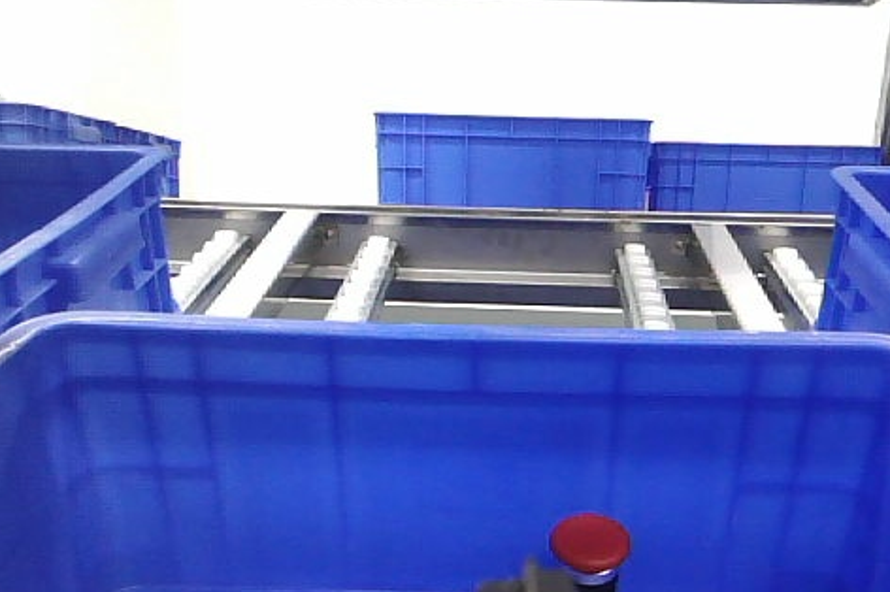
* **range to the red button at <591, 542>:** 17.1 in
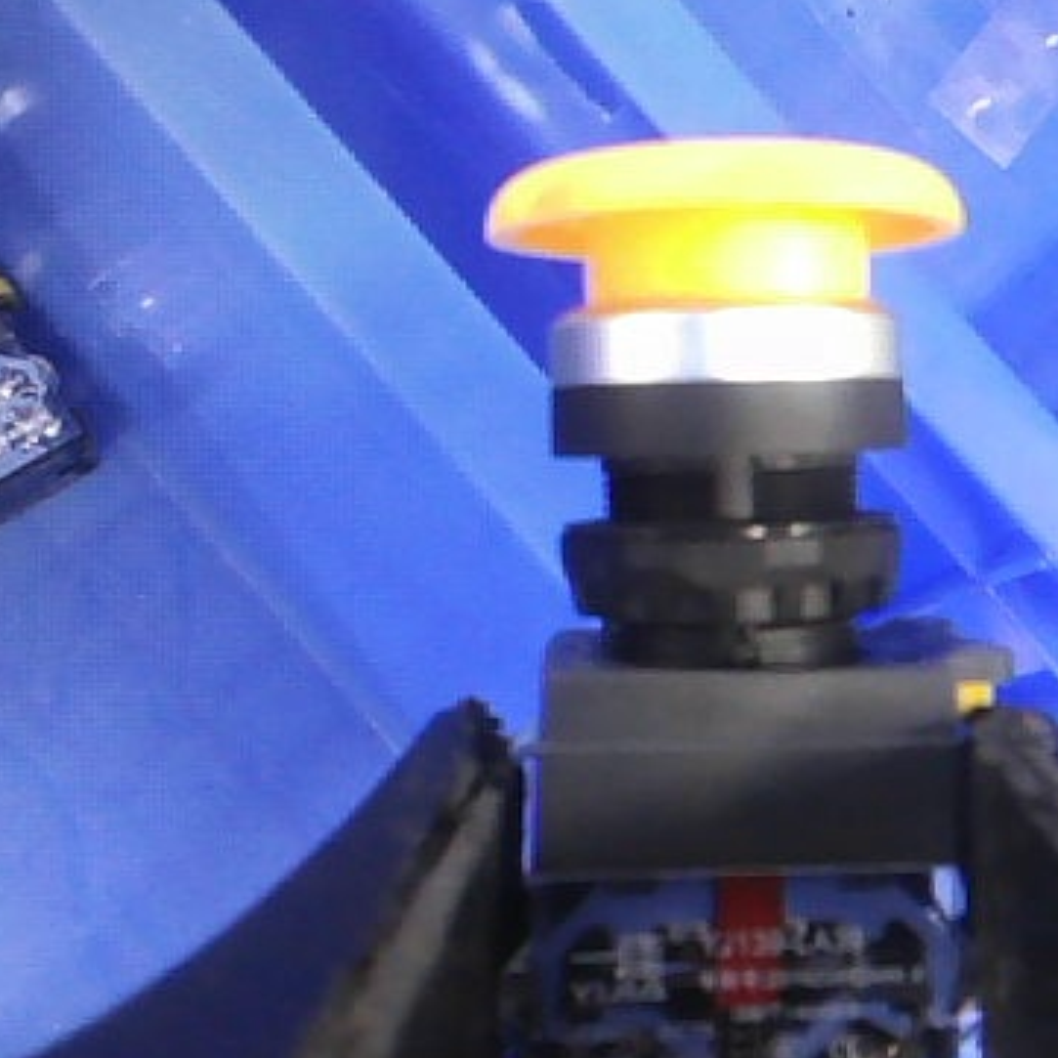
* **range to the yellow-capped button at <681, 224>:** 4.1 in
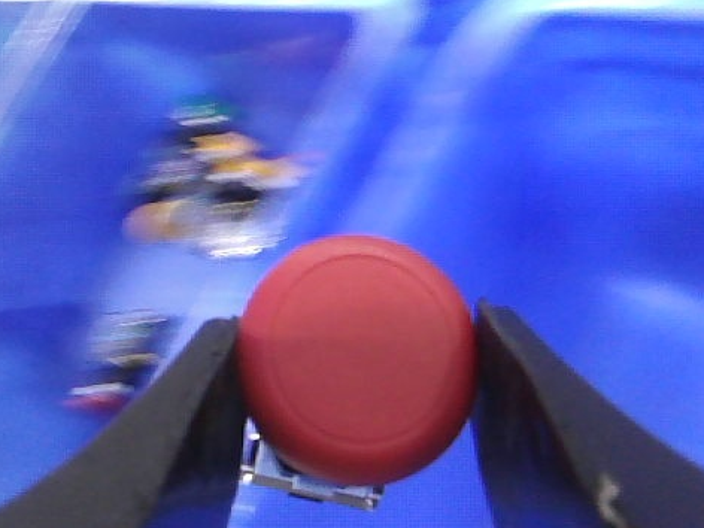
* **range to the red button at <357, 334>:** 4.1 in
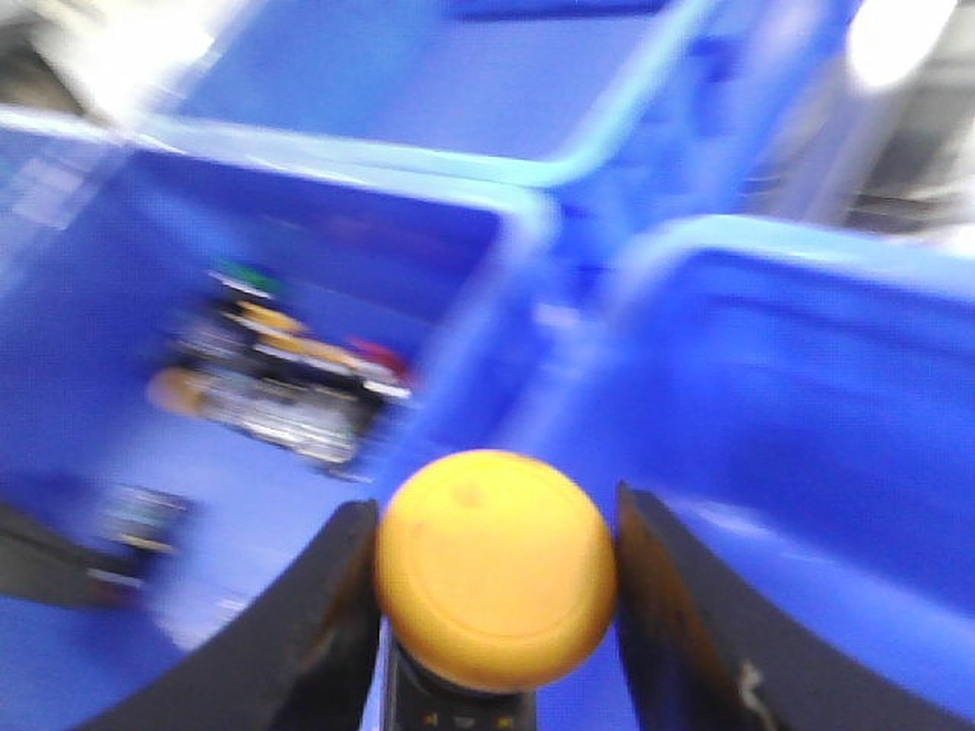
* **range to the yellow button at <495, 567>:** 3.9 in
